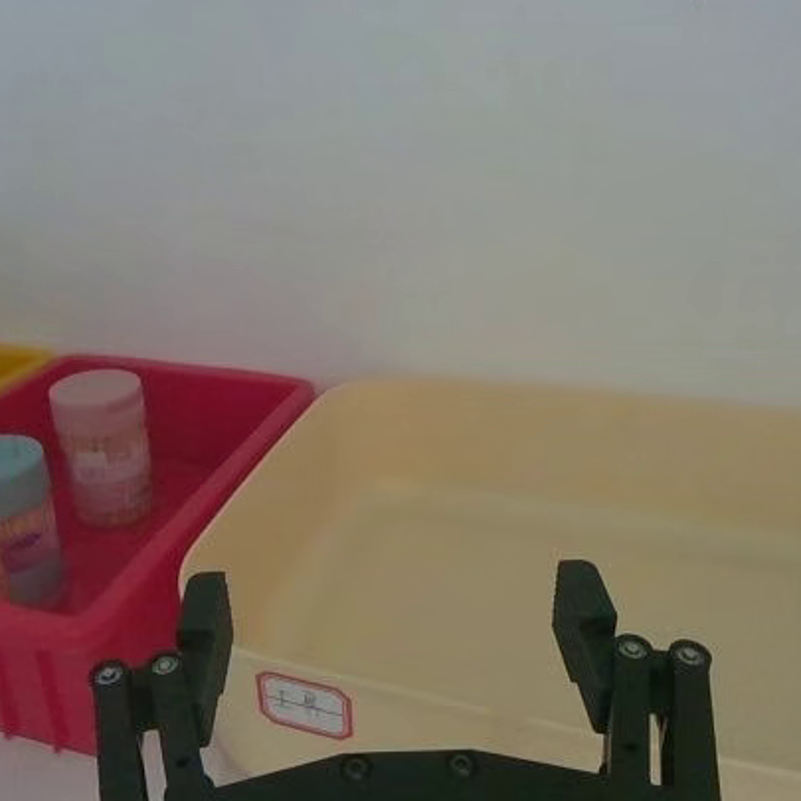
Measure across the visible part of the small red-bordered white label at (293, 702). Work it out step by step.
Real size ≈ 3.3 cm
Edge pixels: (255, 693), (353, 717)
Size in the image = sqrt((353 - 255)^2 + (717 - 693)^2) = 101 px
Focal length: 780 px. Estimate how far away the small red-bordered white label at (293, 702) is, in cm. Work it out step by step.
Depth = focal length * real size / size in the image = 780 * 3.3 / 101 = 25.5 cm
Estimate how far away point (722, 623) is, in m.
0.372
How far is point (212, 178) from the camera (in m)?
0.446
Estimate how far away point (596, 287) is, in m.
0.414
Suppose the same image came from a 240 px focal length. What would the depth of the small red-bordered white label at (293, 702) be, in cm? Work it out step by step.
Depth = focal length * real size / size in the image = 240 * 3.3 / 101 = 7.8 cm
